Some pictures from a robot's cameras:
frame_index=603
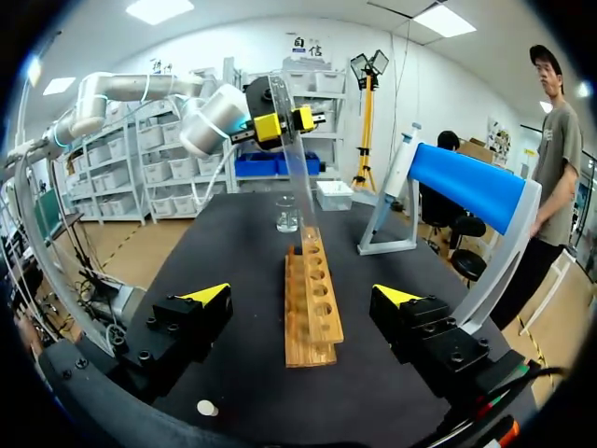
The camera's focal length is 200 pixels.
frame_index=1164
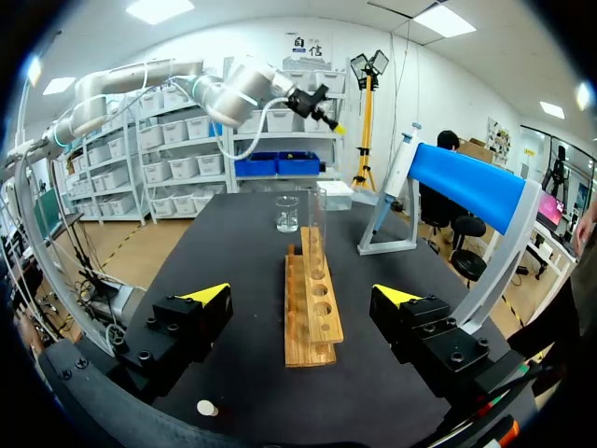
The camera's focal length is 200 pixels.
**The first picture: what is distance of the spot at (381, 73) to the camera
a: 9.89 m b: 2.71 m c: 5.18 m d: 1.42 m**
d

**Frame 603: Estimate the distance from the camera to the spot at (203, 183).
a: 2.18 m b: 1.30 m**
a

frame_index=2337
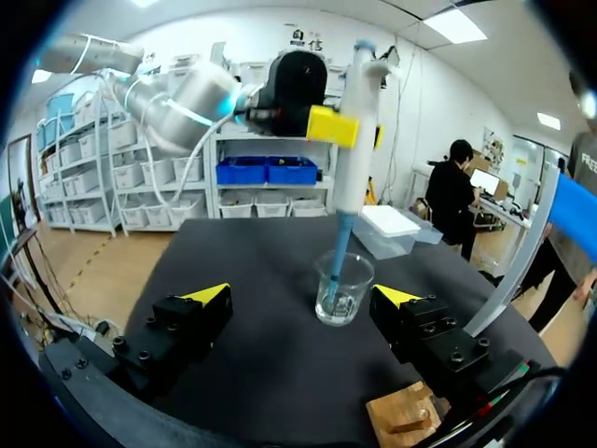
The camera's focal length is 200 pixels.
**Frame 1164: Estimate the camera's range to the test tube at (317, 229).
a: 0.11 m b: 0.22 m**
b

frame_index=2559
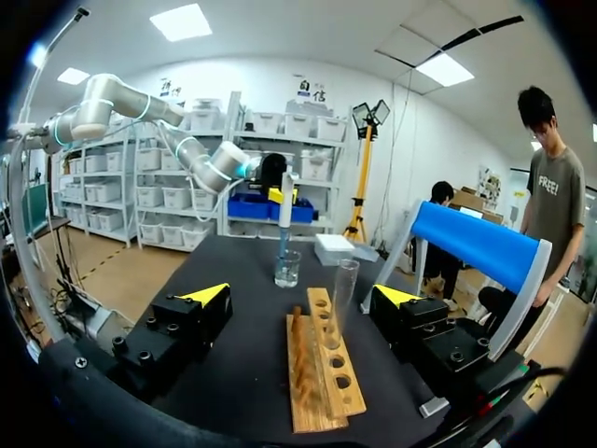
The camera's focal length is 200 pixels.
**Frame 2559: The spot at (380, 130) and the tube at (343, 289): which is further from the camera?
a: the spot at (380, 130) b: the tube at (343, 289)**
a

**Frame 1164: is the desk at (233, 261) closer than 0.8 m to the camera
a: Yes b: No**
a

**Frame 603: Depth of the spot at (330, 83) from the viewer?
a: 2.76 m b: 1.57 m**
b

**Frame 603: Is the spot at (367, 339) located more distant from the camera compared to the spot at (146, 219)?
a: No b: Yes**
a

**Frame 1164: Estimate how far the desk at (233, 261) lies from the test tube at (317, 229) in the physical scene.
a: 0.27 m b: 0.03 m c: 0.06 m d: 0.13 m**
a

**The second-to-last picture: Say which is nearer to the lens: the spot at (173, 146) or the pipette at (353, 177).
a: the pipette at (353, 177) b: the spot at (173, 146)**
a

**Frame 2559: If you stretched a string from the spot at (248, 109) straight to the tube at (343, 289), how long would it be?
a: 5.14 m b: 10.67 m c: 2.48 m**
c

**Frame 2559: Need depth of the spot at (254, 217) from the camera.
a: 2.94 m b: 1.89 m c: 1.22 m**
b

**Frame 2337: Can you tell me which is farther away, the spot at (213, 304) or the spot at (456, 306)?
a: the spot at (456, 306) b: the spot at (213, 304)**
a

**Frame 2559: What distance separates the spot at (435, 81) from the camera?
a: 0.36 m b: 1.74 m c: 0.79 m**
b

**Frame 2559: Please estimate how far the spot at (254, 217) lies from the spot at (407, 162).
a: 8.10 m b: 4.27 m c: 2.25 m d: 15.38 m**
c

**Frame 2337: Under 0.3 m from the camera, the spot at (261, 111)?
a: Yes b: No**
a

